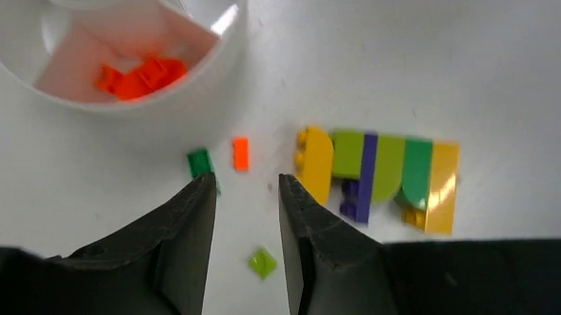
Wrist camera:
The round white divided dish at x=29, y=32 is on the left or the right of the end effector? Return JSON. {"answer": "left"}
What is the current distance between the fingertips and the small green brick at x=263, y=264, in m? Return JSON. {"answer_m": 0.142}
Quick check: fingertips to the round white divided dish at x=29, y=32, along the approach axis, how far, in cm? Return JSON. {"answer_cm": 11.9}
